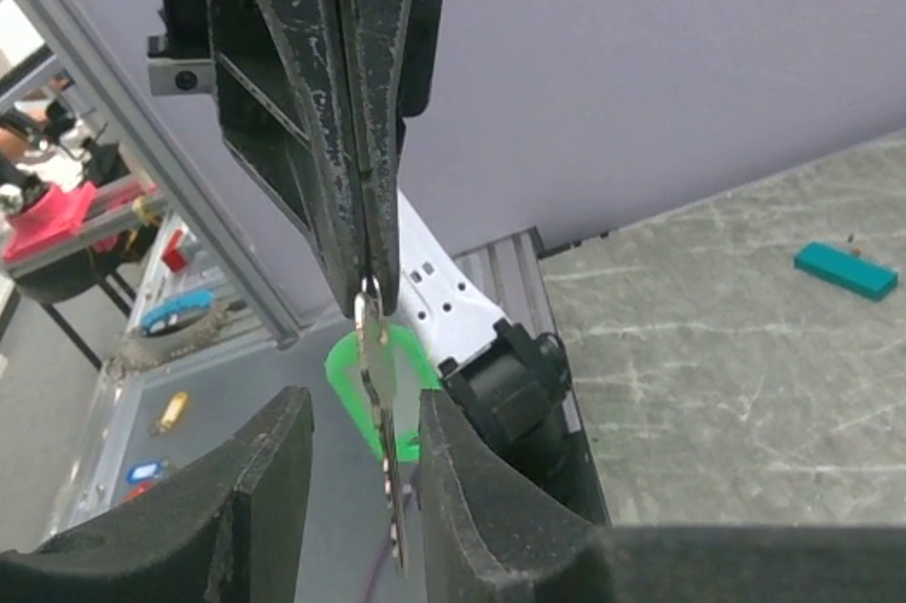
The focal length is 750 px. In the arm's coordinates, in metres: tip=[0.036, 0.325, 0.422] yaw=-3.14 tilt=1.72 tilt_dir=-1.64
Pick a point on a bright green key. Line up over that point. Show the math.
Bright green key: at (384, 394)
Spot straight below the gripper: (368, 414)
Offset right in the image ≈ 0.003 m
Offset up in the image ≈ 0.005 m
Image right, in the arm's axes = (cos(yaw), sin(yaw)) = (cos(-3.14), sin(-3.14)) = (-1.000, -0.002)
Image up, in the arm's axes = (-sin(yaw), cos(yaw)) = (0.002, -1.000)
Move = offset right × image right + offset up × image up = 0.003 × (-1.000, -0.002) + 0.005 × (0.002, -1.000) = (-0.003, -0.005) m
New position = tip + move = (0.036, 0.325) + (-0.003, -0.005) = (0.033, 0.320) m
Distance to move = √((-0.003)² + (-0.005)²) = 0.006 m
Lined up to begin with (within 0.02 m)? 0.006 < 0.02, so yes
